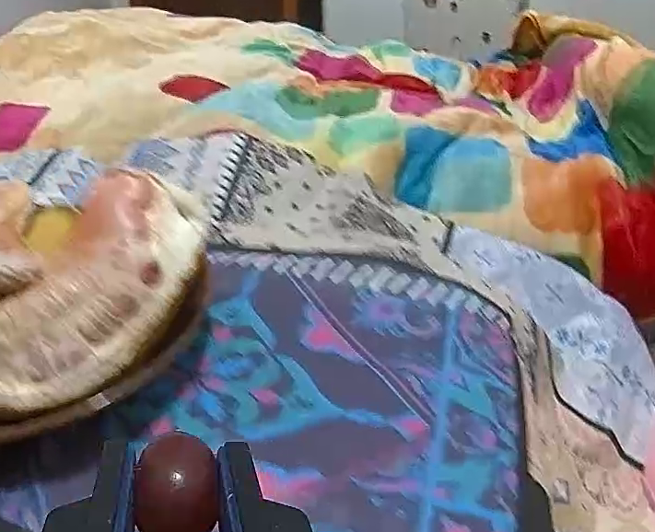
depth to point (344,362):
0.244 m
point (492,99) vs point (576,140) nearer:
Point (576,140)
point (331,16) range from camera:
1.953 m
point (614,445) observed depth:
0.414 m
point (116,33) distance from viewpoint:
0.805 m
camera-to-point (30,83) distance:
0.657 m
